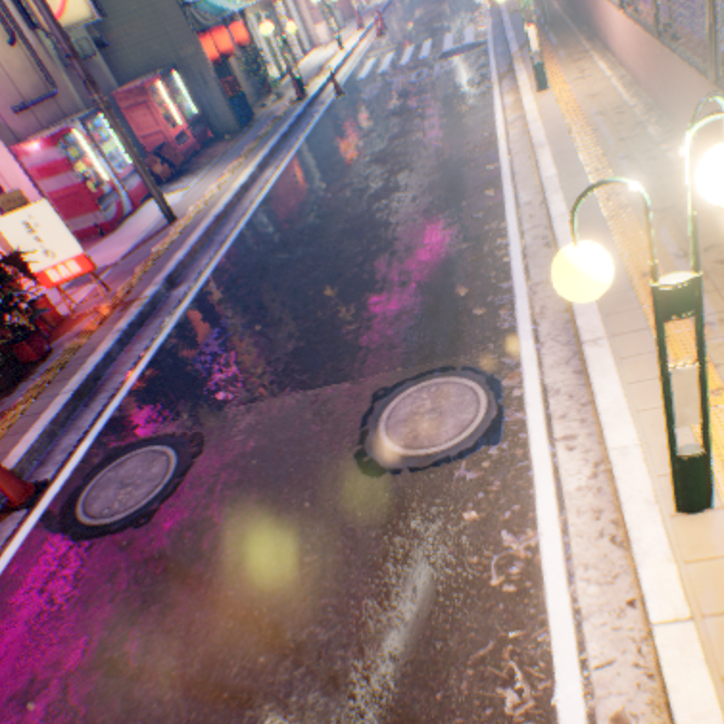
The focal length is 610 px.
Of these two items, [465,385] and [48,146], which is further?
[48,146]

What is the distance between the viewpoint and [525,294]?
6.69m

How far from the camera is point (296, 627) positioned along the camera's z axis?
4350 mm

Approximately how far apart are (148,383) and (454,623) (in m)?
5.72

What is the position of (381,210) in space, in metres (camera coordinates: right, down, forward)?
(0.40, -2.52, 10.48)

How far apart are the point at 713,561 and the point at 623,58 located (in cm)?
1074

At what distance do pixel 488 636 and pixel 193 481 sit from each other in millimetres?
3548

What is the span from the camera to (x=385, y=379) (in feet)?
21.0

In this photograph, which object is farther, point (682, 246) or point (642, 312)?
point (682, 246)

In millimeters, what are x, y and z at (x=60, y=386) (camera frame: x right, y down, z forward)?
(-3803, 353, 8721)

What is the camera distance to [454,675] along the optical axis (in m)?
3.58

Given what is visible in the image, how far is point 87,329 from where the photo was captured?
10095 millimetres

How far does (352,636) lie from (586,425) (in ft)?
7.82

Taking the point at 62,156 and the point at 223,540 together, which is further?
the point at 62,156

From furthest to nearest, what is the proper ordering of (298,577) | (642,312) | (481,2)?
(481,2) → (642,312) → (298,577)

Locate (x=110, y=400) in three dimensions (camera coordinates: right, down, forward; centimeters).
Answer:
(-308, 51, 836)

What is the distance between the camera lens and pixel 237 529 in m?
5.43

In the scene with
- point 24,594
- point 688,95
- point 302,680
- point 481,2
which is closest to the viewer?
point 302,680

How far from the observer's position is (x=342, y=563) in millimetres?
4639

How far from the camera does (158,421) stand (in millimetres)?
7462

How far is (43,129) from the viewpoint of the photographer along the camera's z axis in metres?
14.7

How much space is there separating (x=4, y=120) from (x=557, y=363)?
1292 cm

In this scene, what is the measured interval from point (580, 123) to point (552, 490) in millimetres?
7645
